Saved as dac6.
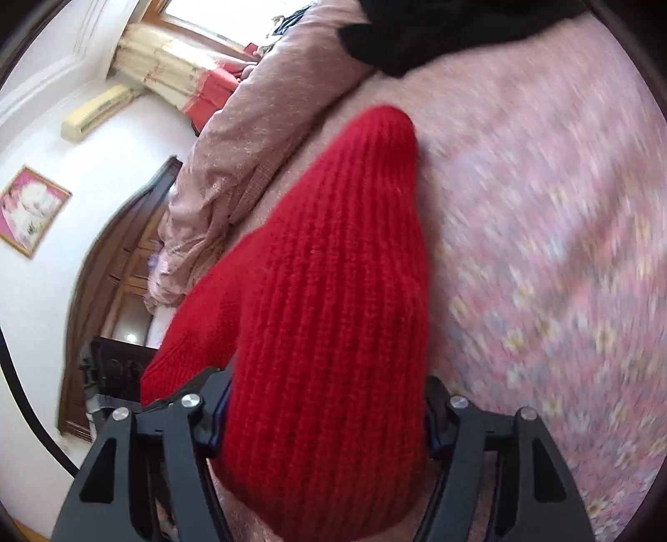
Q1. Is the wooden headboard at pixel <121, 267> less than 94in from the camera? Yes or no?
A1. yes

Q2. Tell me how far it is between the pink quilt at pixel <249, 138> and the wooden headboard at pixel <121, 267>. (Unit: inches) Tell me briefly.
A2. I'd say 54.6in.

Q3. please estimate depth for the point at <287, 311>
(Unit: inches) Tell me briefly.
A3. It's about 3.0in away.

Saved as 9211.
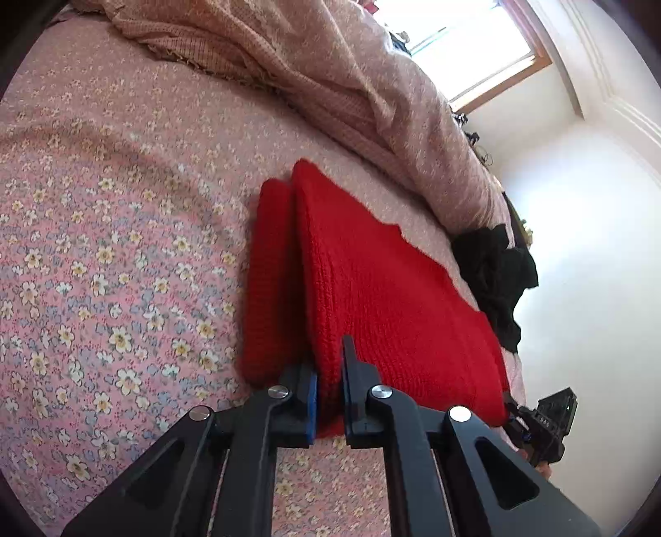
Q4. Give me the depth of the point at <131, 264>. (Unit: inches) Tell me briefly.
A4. It's roughly 4.1in from the lens.

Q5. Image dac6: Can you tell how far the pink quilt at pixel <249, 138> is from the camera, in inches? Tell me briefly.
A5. Depth: 15.0in.

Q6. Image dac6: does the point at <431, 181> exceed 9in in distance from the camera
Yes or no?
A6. no

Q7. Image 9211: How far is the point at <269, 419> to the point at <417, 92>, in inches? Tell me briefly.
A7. It comes to 15.9in.

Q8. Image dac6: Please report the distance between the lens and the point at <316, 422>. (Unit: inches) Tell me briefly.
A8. Depth: 2.4in.

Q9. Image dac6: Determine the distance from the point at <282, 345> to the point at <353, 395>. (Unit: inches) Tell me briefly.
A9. Around 1.0in.

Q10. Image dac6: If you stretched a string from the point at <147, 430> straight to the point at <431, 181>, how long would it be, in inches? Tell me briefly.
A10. Roughly 7.7in in a straight line.

